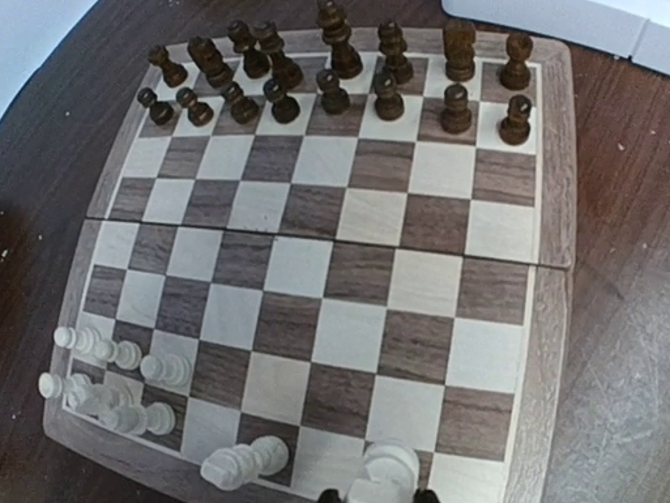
- distance from camera to pixel 225,235: 0.228 m.
- spatial distance pixel 79,187 to pixel 132,220: 0.108 m.
- range to pixel 132,220: 0.250 m.
- z offset pixel 627,141 from pixel 521,388: 0.045 m.
- viewer distance to pixel 359,135: 0.227 m.
- more distant of pixel 574,392 / pixel 79,187: Pixel 79,187.
